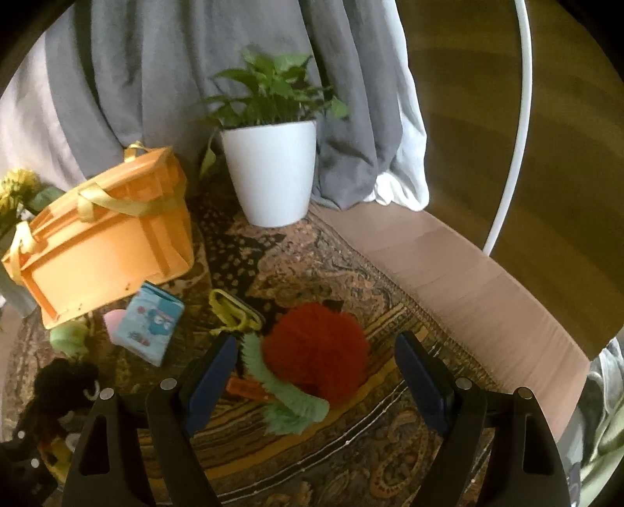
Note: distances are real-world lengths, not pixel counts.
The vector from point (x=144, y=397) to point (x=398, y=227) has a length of thirty-seven centimetres.
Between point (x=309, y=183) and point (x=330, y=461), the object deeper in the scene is point (x=309, y=183).
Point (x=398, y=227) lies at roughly thirty-six centimetres from the camera.
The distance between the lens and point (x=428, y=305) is twenty-three centimetres.
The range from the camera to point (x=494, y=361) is seventeen centimetres.
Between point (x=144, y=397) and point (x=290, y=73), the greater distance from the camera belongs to point (x=290, y=73).
